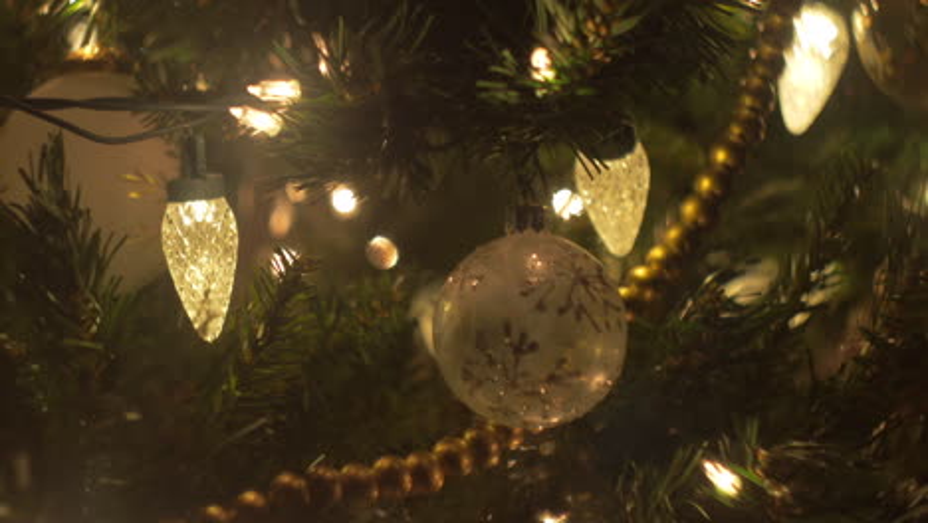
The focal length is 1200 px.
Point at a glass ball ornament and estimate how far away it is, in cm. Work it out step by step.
Pixel: (530, 331)
Edge pixels: (500, 238), (560, 422)
Size in pixels = sqrt((560 - 500)^2 + (422 - 238)^2) = 194 px
True size: about 5.8 cm
Depth = focal length * true size / size in pixels = 1200 * 5.8 / 194 = 35.9 cm
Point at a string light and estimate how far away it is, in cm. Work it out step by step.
Pixel: (201, 250)
Edge pixels: (195, 179), (211, 341)
Size in pixels = sqrt((211 - 195)^2 + (341 - 179)^2) = 163 px
True size: about 5.2 cm
Depth = focal length * true size / size in pixels = 1200 * 5.2 / 163 = 38.3 cm
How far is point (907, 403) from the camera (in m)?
0.387
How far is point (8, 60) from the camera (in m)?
0.339
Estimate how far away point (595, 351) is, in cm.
35.7
